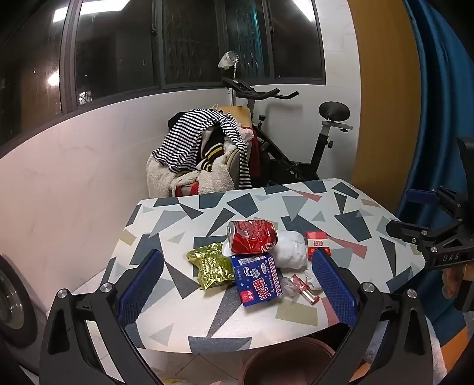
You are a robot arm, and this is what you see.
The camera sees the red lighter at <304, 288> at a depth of 33.1 cm.
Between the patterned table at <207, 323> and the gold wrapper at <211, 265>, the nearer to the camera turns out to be the patterned table.
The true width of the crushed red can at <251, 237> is 10.3 cm.
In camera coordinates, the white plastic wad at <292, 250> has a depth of 38.1 cm.
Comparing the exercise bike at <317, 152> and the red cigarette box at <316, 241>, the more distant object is the exercise bike.
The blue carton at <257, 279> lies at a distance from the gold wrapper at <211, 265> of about 11.7 cm.
